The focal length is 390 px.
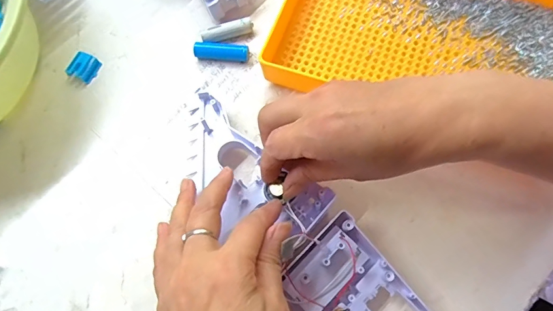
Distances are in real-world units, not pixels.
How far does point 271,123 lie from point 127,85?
171 mm

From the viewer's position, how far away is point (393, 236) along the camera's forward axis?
0.310m

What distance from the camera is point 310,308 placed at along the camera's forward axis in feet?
0.907

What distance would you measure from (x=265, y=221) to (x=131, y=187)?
0.139 metres

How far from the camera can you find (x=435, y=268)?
0.987ft

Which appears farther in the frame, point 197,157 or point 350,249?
point 197,157

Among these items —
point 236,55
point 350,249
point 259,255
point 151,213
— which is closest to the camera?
point 259,255

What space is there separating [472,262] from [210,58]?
0.278m

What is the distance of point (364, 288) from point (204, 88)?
8.43 inches

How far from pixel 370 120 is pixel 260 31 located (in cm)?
18.8

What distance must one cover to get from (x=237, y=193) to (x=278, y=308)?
110 mm

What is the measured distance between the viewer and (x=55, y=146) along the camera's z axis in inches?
13.72

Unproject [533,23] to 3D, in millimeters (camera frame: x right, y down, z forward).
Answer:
(220, -114, 338)

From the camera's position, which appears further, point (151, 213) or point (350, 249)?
point (151, 213)

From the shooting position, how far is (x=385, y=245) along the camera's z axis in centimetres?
30.9

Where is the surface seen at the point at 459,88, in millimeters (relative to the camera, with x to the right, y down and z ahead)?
(106, -39, 226)

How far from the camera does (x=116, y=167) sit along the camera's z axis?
0.337 m

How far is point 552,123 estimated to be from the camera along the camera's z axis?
21.3 cm

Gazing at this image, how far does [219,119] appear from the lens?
0.339m

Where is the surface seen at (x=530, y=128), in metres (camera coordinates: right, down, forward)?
(0.138, -0.015, 0.213)

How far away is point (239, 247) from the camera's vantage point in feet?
0.743

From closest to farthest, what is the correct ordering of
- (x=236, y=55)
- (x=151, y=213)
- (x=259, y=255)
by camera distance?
(x=259, y=255)
(x=151, y=213)
(x=236, y=55)

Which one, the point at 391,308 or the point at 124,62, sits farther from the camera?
the point at 124,62
